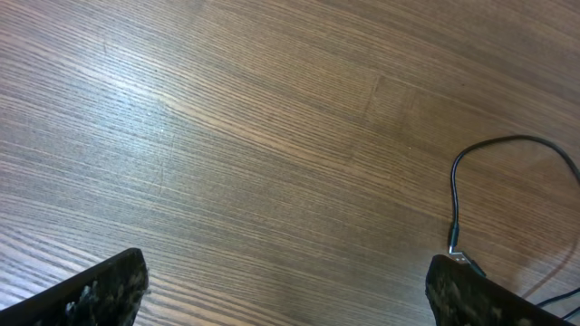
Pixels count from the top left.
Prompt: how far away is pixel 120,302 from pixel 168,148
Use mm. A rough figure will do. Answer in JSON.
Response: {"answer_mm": 167}

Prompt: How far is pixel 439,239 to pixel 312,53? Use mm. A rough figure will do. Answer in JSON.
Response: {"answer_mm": 199}

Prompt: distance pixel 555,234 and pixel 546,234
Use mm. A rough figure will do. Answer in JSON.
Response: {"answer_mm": 9}

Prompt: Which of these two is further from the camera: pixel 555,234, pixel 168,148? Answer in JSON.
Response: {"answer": "pixel 555,234"}

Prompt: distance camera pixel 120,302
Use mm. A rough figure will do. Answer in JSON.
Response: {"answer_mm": 82}

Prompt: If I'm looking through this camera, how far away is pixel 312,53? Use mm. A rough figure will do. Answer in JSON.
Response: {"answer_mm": 256}

